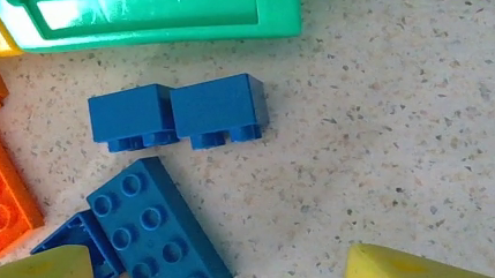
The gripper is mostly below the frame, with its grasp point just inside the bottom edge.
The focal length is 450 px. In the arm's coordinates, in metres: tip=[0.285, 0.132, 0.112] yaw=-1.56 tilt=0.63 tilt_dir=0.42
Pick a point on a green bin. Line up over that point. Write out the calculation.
Green bin: at (152, 9)
Spot straight below the gripper: (283, 206)
Error right in the picture ≈ -0.041 m
Error up in the picture ≈ 0.077 m
Picture right, in the arm's axes = (cos(yaw), sin(yaw)) = (cos(-1.56), sin(-1.56)) = (0.011, -1.000)
Picture up, in the arm's axes = (-sin(yaw), cos(yaw)) = (1.000, 0.011)
Move = error right × picture right + error up × picture up = -0.041 × (0.011, -1.000) + 0.077 × (1.000, 0.011) = (0.077, 0.042) m
Target = tip + move = (0.285, 0.132) + (0.077, 0.042) = (0.362, 0.174) m
Length of the move = √(0.077² + 0.042²) = 0.088 m
Already lined up (within 0.02 m)? 0.088 ≥ 0.02, so no
